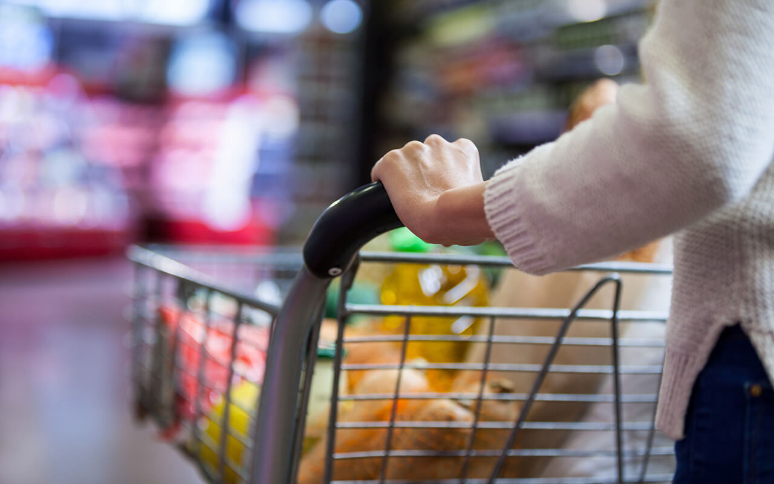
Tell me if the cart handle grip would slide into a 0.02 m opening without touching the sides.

no

